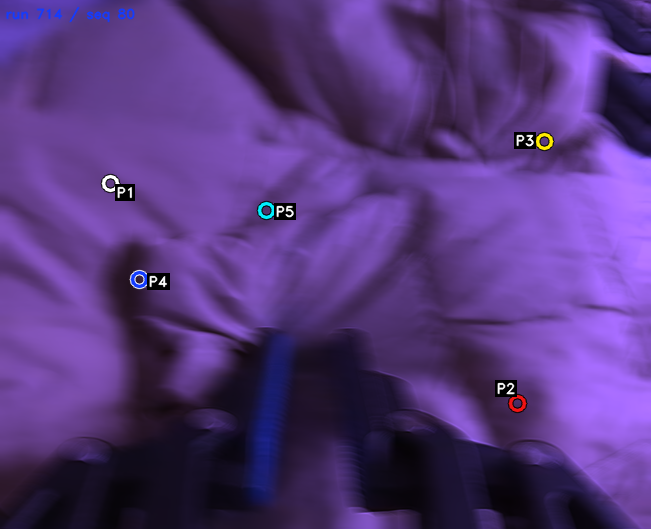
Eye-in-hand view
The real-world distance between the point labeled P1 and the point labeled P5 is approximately 5 cm.
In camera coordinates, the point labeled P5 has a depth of 12 cm.
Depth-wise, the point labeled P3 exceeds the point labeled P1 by 8 cm.
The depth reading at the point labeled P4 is 10 cm.
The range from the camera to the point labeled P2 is 12 cm.
